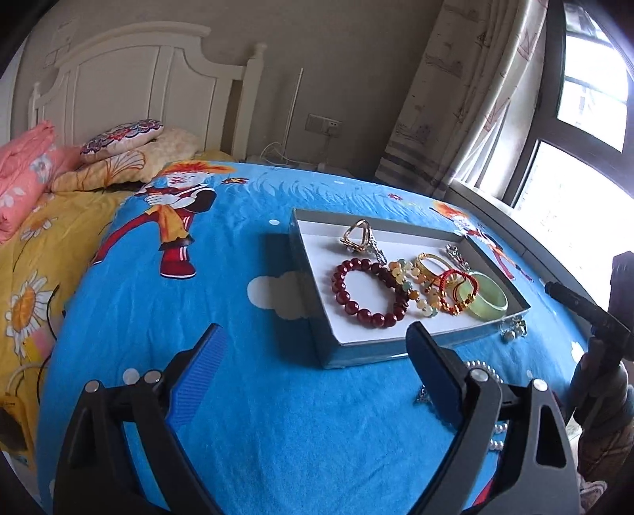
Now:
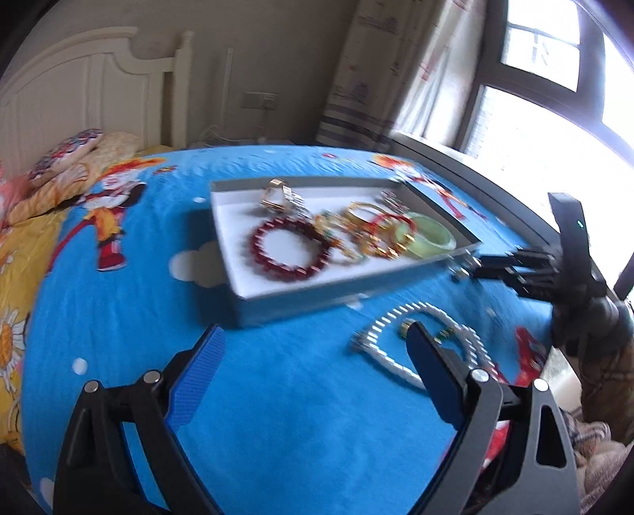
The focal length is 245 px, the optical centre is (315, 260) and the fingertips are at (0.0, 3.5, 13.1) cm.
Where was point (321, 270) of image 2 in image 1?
[399, 320]
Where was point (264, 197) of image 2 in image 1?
[345, 234]
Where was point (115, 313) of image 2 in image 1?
[181, 326]
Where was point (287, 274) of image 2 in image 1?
[367, 319]
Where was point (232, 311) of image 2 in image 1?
[316, 350]
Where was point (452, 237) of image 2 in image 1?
[506, 299]
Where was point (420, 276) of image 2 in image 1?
[477, 335]
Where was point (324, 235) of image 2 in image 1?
[403, 286]
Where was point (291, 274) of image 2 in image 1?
[371, 319]
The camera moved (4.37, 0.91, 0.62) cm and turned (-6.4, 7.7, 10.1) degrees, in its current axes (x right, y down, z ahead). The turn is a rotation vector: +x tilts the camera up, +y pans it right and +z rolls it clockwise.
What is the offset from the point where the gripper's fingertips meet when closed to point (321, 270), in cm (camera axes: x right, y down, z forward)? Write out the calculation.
Match in image 1: (399, 320)
Lens distortion: too large to triangulate
Estimated depth ~ 20.2 cm
Right of the camera = (x - centre x) * depth / focal length = (321 - 315) * 20.2 / 245 = 0.5 cm
Down from the camera = (y - centre y) * depth / focal length = (270 - 260) * 20.2 / 245 = 0.8 cm
From the fingertips = (right, down, depth) - fingertips = (0.5, 0.8, 20.2) - (0.0, 3.5, 13.1) = (0.5, -2.7, 7.1) cm
Is that point where the fingertips would close? no
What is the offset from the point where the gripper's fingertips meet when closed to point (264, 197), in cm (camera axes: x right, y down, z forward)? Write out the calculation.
Match in image 1: (345, 234)
Lens distortion: small
Corrected for the turn = (345, 234) rotated by (6.4, -7.7, -10.1) degrees = (305, 204)
Shift in x = 305 - 264 = 41 px
Pixels from centre = 305 - 315 = -10 px
Depth = (focal length * move right - pixels from centre * move ahead) / shift = (245 * 4.37 - (-10) * 0.62) / 41 = (1070.65 - (-6.2)) / 41 = 1076.85 / 41 = 26.3 cm
Right of the camera ~ -5.7 cm
Down from the camera ~ -7.1 cm
From the fingertips = (right, down, depth) - fingertips = (-5.7, -7.1, 26.3) - (0.0, 3.5, 13.1) = (-5.7, -10.6, 13.2) cm
Is that point where the fingertips would close? no
